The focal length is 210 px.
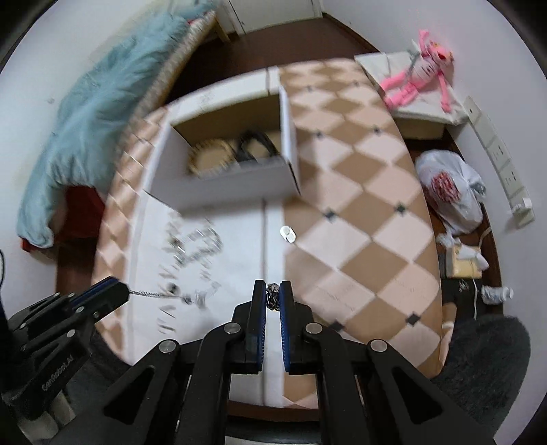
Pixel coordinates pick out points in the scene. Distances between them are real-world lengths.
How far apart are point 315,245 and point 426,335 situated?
0.539 feet

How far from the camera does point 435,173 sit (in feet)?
1.58

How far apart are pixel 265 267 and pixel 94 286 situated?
17.7cm

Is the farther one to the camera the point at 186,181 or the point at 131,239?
the point at 131,239

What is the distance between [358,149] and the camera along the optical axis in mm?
243

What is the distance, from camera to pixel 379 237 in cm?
20.6

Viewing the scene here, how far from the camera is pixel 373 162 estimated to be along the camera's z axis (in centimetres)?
23.2

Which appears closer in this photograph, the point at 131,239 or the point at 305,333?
the point at 305,333

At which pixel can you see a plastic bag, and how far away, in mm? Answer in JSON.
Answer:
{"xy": [451, 191], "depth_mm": 422}

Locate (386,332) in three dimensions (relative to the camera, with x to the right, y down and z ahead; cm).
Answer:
(11.6, 10.1, 17.5)

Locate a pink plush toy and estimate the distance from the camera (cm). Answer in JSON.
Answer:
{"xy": [421, 82], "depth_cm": 47.7}

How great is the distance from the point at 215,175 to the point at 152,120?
1.337ft

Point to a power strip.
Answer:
(499, 157)

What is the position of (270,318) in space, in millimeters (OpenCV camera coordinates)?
(-1, 92, 214)

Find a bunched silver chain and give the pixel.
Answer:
[272,297]

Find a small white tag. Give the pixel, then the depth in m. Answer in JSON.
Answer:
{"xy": [288, 233], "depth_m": 0.236}

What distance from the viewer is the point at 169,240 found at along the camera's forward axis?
0.927 ft

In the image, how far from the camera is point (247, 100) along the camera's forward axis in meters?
0.23

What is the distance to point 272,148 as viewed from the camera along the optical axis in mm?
264

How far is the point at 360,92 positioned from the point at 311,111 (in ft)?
0.33

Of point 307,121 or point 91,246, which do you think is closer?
point 307,121

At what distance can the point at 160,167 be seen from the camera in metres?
0.25

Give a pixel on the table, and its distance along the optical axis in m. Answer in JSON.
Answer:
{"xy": [359, 205], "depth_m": 0.223}
